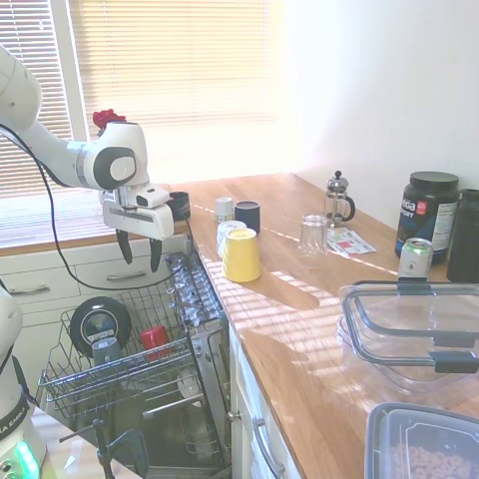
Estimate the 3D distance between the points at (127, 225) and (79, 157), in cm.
21.4
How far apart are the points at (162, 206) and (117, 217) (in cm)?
13.7
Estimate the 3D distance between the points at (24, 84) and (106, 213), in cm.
42.1
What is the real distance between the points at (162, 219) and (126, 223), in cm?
11.6
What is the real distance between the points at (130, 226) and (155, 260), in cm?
10.2
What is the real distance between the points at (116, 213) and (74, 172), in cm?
18.3
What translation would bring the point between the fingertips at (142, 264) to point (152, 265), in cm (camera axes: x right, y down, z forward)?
3.0, 0.0, -3.8
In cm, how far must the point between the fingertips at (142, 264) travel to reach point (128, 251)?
4.9
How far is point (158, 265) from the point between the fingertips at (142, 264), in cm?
4.9
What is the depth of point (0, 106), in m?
0.568
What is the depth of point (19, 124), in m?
0.607
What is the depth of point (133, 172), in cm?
81.5
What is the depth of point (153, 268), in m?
0.945
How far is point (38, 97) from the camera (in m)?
0.602
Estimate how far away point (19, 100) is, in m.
0.577
